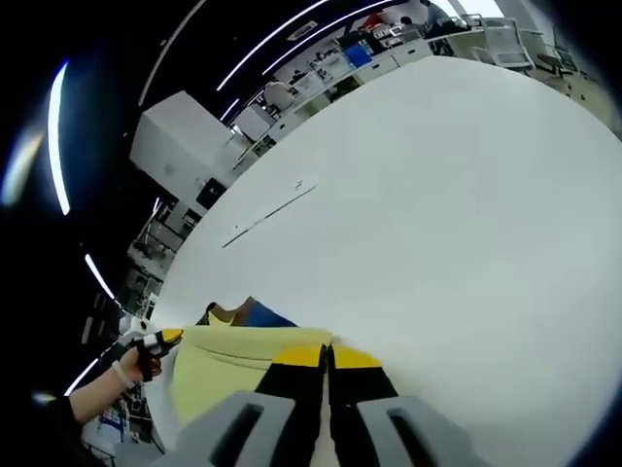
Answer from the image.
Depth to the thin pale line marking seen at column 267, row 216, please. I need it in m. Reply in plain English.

From the viewpoint of this photo, the thin pale line marking seen at column 267, row 216 is 0.349 metres away.

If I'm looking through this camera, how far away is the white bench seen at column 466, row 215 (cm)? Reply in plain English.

The camera sees the white bench seen at column 466, row 215 at a depth of 11.5 centimetres.

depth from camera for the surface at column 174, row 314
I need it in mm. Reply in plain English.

Looking through the camera, the surface at column 174, row 314 is about 503 millimetres away.

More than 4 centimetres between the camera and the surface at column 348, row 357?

yes

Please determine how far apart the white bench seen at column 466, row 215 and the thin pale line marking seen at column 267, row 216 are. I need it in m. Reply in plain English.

The vector from the white bench seen at column 466, row 215 to the thin pale line marking seen at column 267, row 216 has a length of 0.307 metres.

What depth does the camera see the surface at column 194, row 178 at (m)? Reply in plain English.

In this image, the depth of the surface at column 194, row 178 is roughly 2.389 metres.

